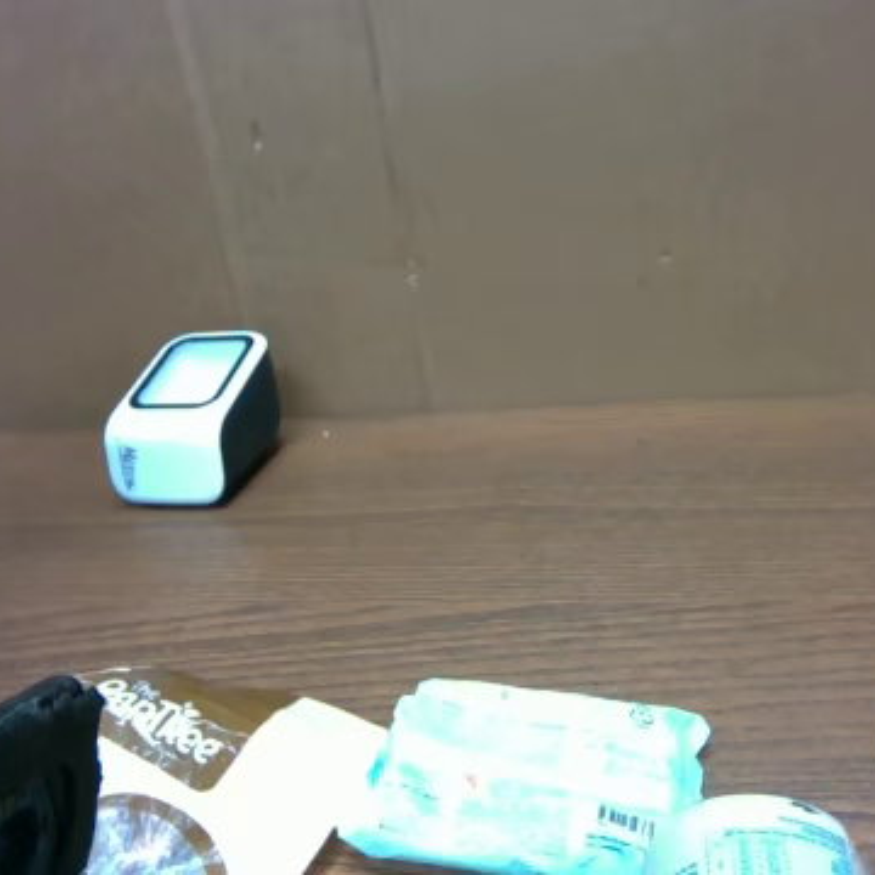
The barcode is to the right of the end effector, true? Answer in JSON.
Answer: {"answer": true}
Is the gripper going to be short of the Kleenex pack even after moving 7 inches in the direction it points? Answer in JSON.
Answer: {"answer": false}
The barcode: how far in front of the fingers, along the direction the hand points in inches? Answer in JSON.
Answer: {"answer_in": 5}
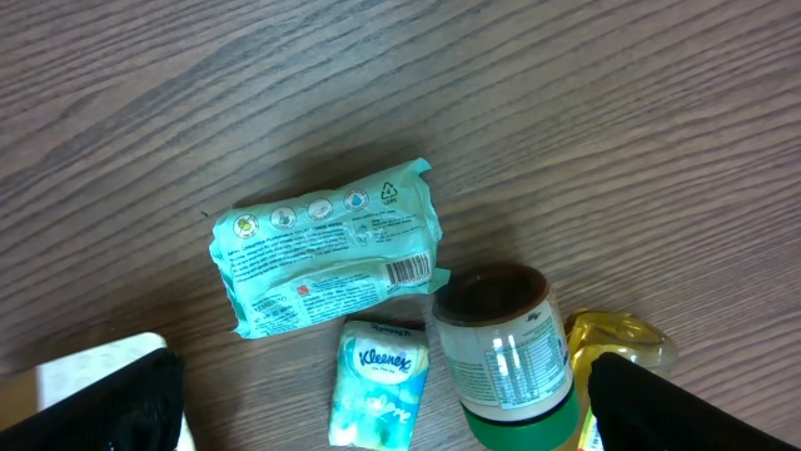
The green-lidded jar at 496,308 is to the right of the end effector, true? Answer in JSON.
Answer: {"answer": true}
Is the gripper going to be short of the green-lidded jar at 496,308 even after moving 2 inches in the direction it points? Answer in JSON.
Answer: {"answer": true}
The teal wipes pack at 382,358: how far in front of the fingers, along the direction the hand points in inches? Answer in JSON.
Answer: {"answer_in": 4}
